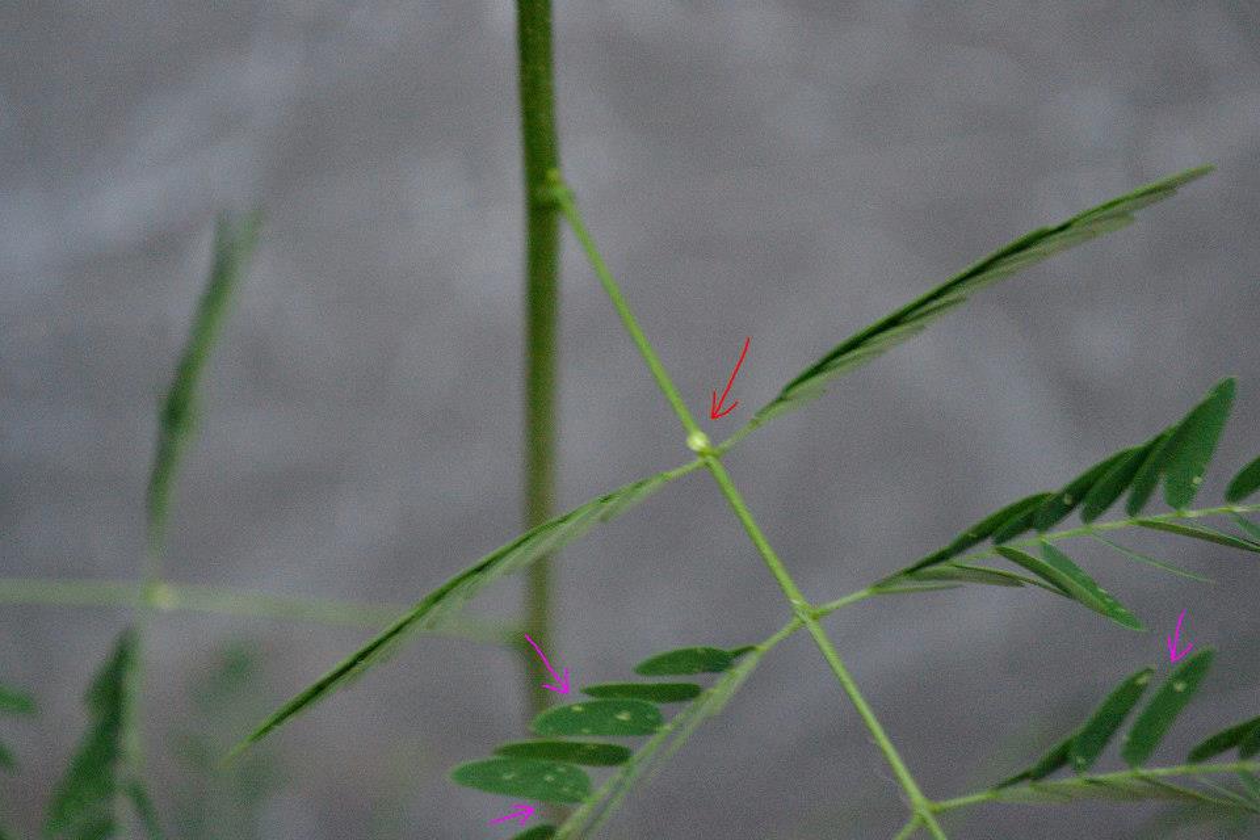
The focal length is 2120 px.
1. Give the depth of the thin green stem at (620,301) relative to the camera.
0.181 metres
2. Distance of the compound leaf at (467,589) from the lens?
0.147 metres
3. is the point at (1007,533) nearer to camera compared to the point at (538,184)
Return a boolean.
true
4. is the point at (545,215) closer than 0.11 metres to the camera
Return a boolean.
false
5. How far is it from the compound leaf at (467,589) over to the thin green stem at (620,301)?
0.042 metres
